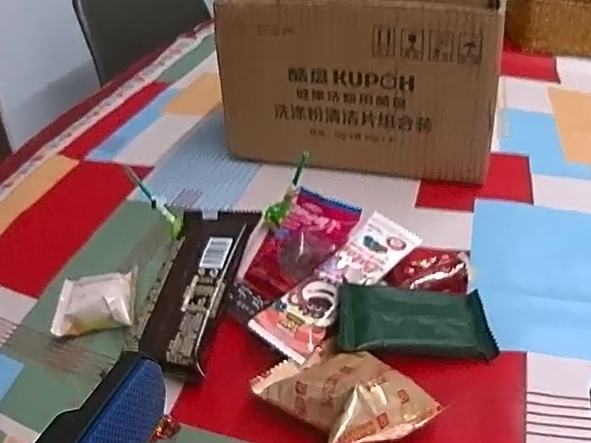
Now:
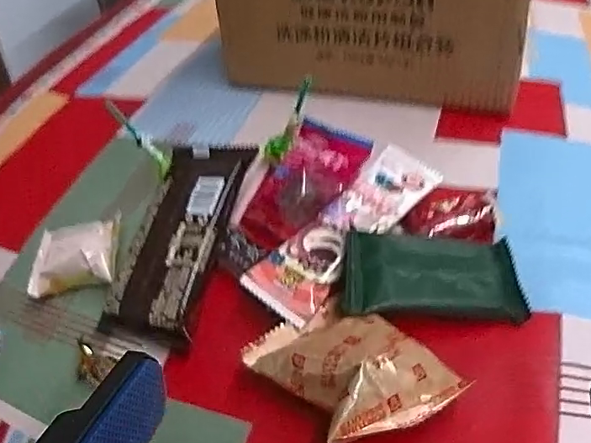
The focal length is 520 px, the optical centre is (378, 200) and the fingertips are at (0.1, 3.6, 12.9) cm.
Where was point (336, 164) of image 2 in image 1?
[329, 228]
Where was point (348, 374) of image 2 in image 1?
[344, 396]
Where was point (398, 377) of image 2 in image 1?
[385, 400]
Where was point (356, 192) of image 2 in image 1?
[346, 252]
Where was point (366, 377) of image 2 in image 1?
[359, 397]
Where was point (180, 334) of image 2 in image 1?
[194, 369]
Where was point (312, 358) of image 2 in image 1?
[312, 385]
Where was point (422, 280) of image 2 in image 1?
[404, 324]
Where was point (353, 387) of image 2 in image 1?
[348, 406]
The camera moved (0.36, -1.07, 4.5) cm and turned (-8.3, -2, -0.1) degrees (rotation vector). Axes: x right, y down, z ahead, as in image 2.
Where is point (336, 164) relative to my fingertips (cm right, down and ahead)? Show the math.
Same point in image 1: (329, 228)
Lens distortion: too large to triangulate
Estimated depth: about 28.4 cm
Right of the camera = (x - centre x) * depth / focal length = (336 - 378) * 28.4 / 520 = -2.3 cm
Down from the camera = (y - centre y) * depth / focal length = (164 - 200) * 28.4 / 520 = -2.0 cm
Offset = (right, down, depth) - fingertips = (-2.3, -2.0, 28.4) - (0.1, 3.6, 12.9) = (-2.4, -5.6, 15.5) cm
Would closing now pinch that exact spot? no
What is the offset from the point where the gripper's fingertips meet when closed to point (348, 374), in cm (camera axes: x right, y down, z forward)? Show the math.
Same point in image 1: (344, 396)
Lens distortion: too large to triangulate
Estimated depth: about 19.0 cm
Right of the camera: about -1.1 cm
Down from the camera: about 6.6 cm
Offset = (right, down, depth) - fingertips = (-1.1, 6.6, 19.0) - (0.1, 3.6, 12.9) = (-1.2, 3.0, 6.1) cm
Would closing now pinch that exact spot? no
